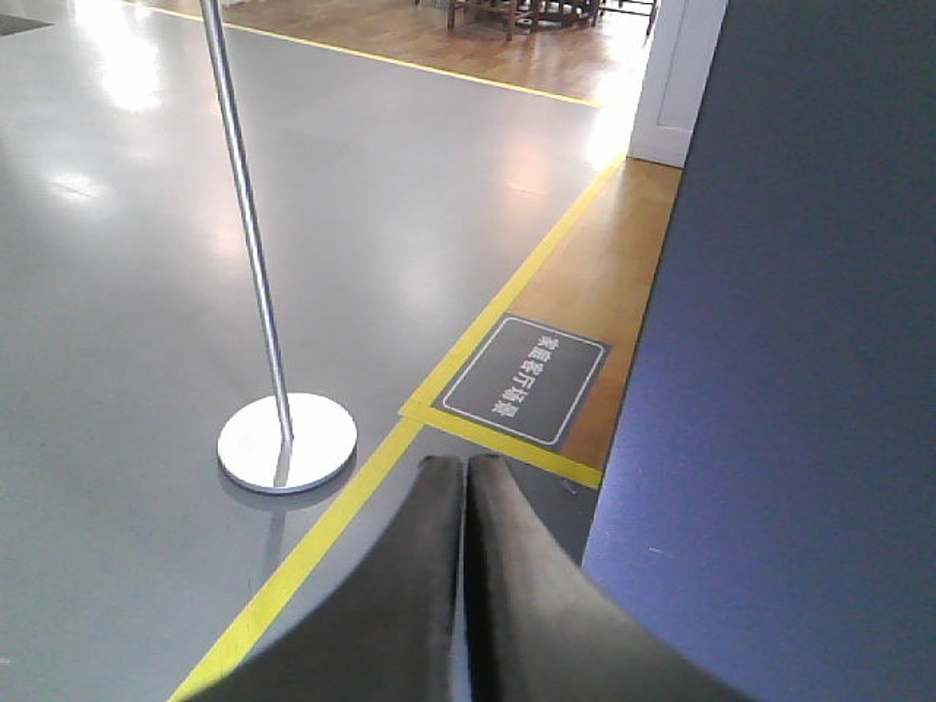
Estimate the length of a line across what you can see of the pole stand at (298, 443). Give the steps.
True size ≈ 27.3 cm
Edge pixels: (218, 443), (354, 443)
Size in the image = 354 - 218 = 136 px
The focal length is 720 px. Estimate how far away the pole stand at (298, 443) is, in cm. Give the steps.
Distance = focal length * true size / size in the image = 720 * 27.3 / 136 = 144.5 cm
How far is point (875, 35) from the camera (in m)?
0.40
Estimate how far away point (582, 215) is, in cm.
255.4
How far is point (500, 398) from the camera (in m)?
1.69
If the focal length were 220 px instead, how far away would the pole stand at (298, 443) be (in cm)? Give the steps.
Distance = focal length * true size / size in the image = 220 * 27.3 / 136 = 44.2 cm
